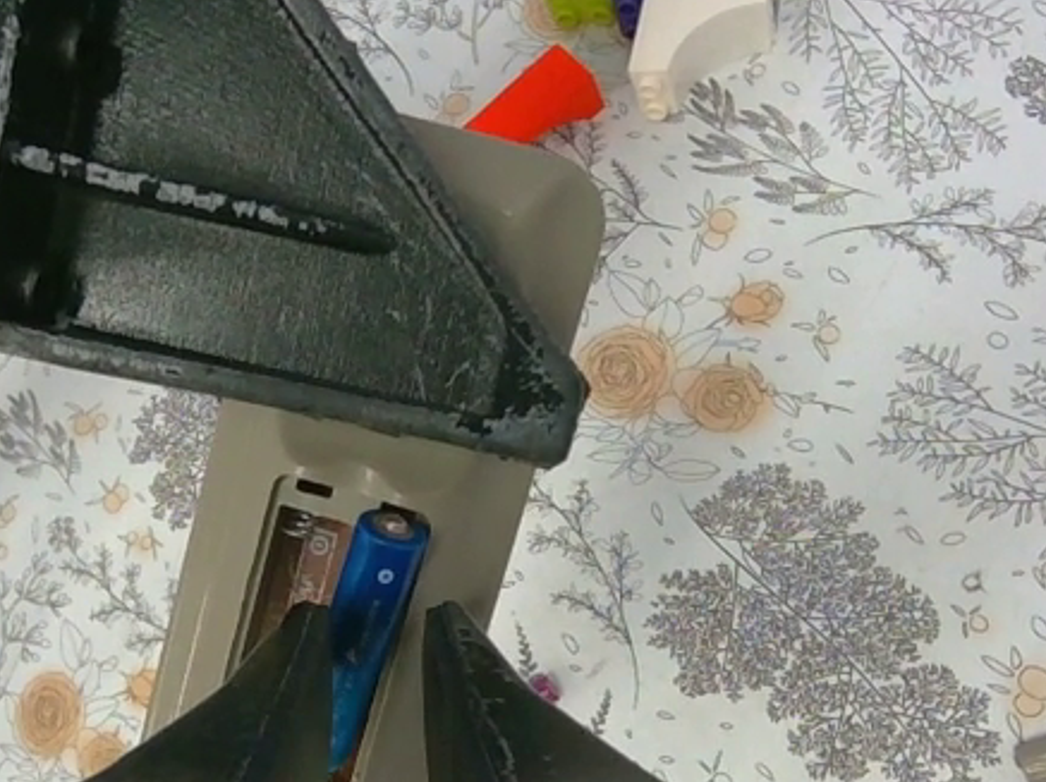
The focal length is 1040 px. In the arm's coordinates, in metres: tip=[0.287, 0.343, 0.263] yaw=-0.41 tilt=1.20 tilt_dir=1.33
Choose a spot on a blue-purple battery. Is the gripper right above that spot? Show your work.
Blue-purple battery: pixel (388, 544)
Spot straight below the gripper: (375, 624)
Error right in the picture: about 0.004 m
Error up in the picture: about 0.011 m
Picture right, in the arm's axes = (cos(yaw), sin(yaw)) = (cos(-0.41), sin(-0.41)) = (0.917, -0.399)
Picture up, in the arm's axes = (-sin(yaw), cos(yaw)) = (0.399, 0.917)
Move = error right * picture right + error up * picture up = 0.004 * (0.917, -0.399) + 0.011 * (0.399, 0.917) = (0.008, 0.008) m
Goal = tip + move = (0.287, 0.343) + (0.008, 0.008) = (0.295, 0.351) m
Distance to move = sqrt(0.008^2 + 0.008^2) = 0.011 m
Lined up (within 0.02 m)? 0.011 < 0.02, so yes
